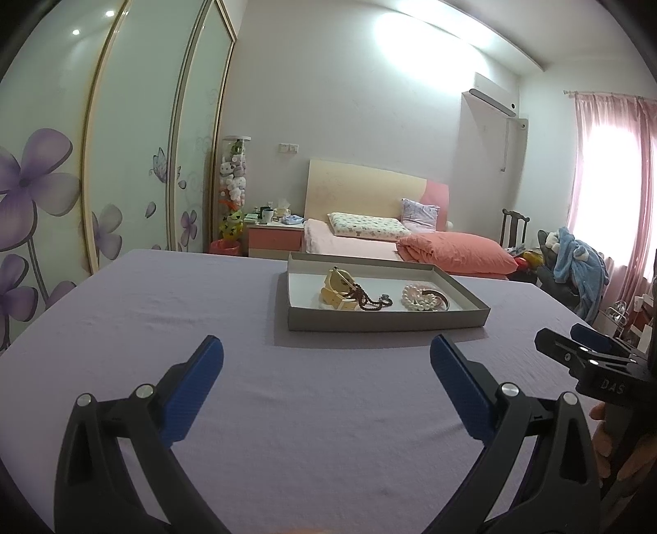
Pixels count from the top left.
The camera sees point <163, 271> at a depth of 40.9 cm.
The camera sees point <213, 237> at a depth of 220.1 cm.
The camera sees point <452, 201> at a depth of 250.2 cm.
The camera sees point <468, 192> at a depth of 248.9 cm.
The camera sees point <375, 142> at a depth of 218.0 cm.
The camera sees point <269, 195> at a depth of 222.9 cm.
